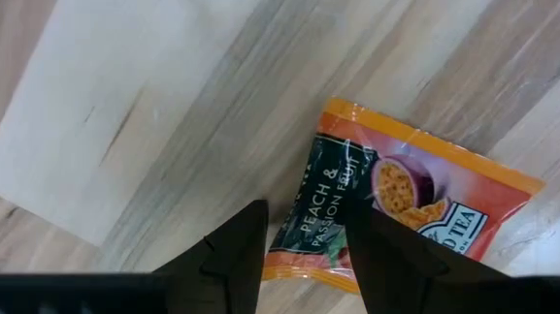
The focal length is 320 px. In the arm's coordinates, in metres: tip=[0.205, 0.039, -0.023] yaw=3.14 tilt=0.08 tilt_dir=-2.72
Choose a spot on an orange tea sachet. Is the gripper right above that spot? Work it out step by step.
Orange tea sachet: at (403, 192)
Going straight down, the gripper lands at: (307, 214)
Gap right in the image ≈ 0.028 m
Gap up in the image ≈ 0.012 m
Image right, in the arm's axes = (cos(yaw), sin(yaw)) = (cos(3.14), sin(3.14)) = (-1.000, 0.002)
Image up, in the arm's axes = (-sin(yaw), cos(yaw)) = (-0.002, -1.000)
Move = gap right * image right + gap up * image up = 0.028 * (-1.000, 0.002) + 0.012 * (-0.002, -1.000) = (-0.028, -0.012) m
Target = tip + move = (0.205, 0.039) + (-0.028, -0.012) = (0.177, 0.027) m
Distance to move = sqrt((-0.028)^2 + (-0.012)^2) = 0.030 m
Lined up (within 0.02 m)? 0.030 >= 0.02, so no
